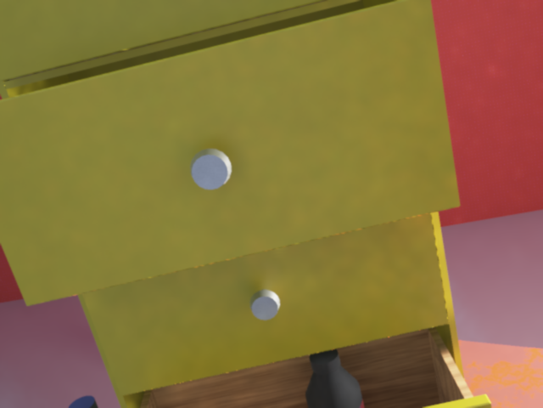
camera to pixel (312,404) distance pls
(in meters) approx. 0.608 metres
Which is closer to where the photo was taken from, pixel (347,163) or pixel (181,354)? pixel (347,163)
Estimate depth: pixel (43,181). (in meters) approx. 0.423 metres
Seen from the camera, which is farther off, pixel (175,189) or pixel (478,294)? pixel (478,294)
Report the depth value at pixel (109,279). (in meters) approx. 0.449 metres
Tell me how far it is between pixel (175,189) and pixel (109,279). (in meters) approx. 0.088 metres
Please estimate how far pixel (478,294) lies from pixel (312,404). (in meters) approx. 1.842 metres
